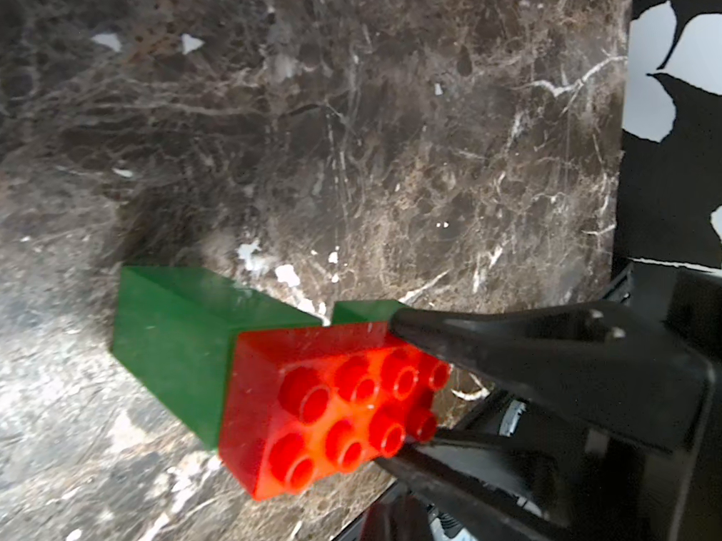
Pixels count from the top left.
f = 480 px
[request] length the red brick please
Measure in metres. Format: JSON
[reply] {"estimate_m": 0.056}
